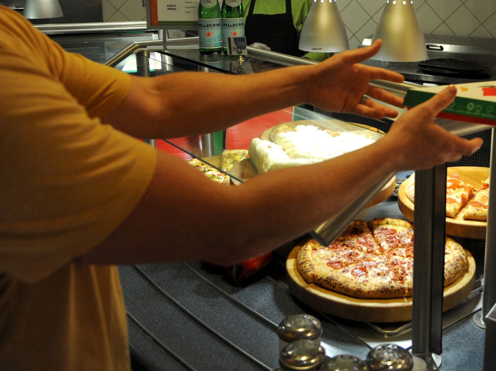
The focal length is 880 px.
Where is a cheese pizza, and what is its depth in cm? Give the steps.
Position in the image: (372, 260)
Edges: (295, 263), (466, 257)
Size in pixels = sqrt((466 - 295)^2 + (263 - 257)^2) = 171 px
Physical size: about 36.9 cm
Distance = focal length * physical size / size in pixels = 880 * 36.9 / 171 = 189.9 cm
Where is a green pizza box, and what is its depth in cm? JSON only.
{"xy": [490, 103], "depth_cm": 153.8}
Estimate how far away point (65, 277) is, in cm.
140.9
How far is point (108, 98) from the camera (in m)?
1.608
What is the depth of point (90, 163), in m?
1.282
